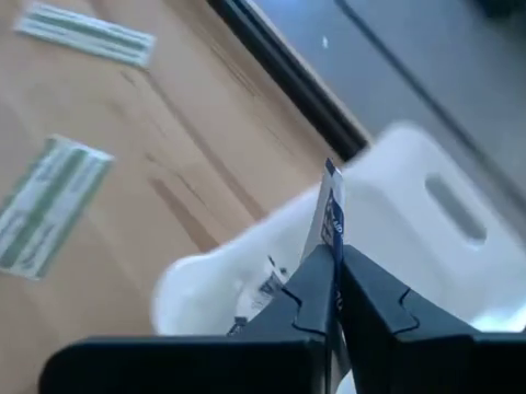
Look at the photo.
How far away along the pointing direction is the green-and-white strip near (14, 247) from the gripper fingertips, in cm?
8.3 cm.
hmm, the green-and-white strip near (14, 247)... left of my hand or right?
That's left.
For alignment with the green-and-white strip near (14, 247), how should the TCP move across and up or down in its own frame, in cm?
You'd move 17.8 cm to the left and 4.2 cm down.
